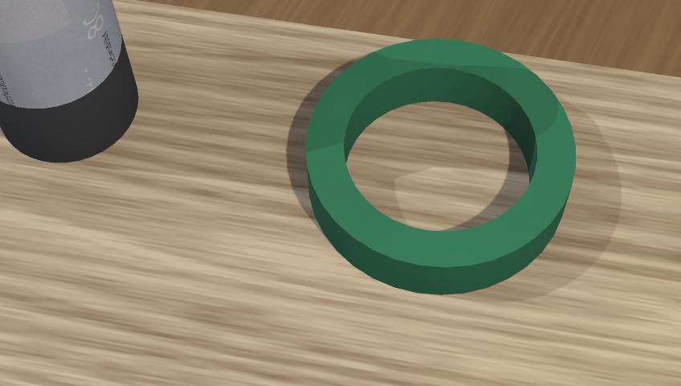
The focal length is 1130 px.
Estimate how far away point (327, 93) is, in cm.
45.9
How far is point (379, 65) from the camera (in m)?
0.465
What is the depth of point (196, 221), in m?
0.457
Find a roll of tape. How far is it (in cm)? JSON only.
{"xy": [461, 85], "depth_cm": 47.2}
